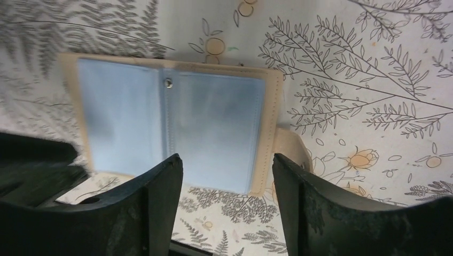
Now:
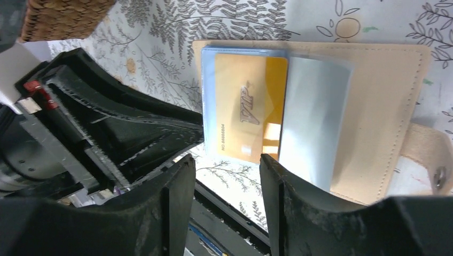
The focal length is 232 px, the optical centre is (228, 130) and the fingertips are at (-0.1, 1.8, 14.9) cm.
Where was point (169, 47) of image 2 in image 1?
[8, 55]
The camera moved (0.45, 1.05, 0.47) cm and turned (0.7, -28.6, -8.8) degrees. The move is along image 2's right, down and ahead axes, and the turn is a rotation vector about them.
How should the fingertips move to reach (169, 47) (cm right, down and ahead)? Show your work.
Same point in image 1: (8, 55)
Lens distortion: small
Corrected for the turn = (8, 55) rotated by (-0.7, 28.6, 8.8) degrees = (176, 59)
Shift in y = 59 - 47 = 12 px
Pixels from centre = 59 - 130 = -71 px
Depth = (focal length × move down - pixels from centre × move ahead) / shift = (232 × 1.05 - (-71) × 0.47) / 12 = (243.6 - (-33.37)) / 12 = 276.97 / 12 = 23.1 cm
Right of the camera = (x - centre x) × depth / focal length = (169 - 228) × 23.1 / 232 = -5.9 cm
Down from the camera = (y - centre y) × depth / focal length = (47 - 130) × 23.1 / 232 = -8.3 cm
Offset = (right, down, depth) - fingertips = (-5.9, -8.3, 23.1) - (-0.1, 1.8, 14.9) = (-5.8, -10.1, 8.2) cm
Would closing now pinch that exact spot? no
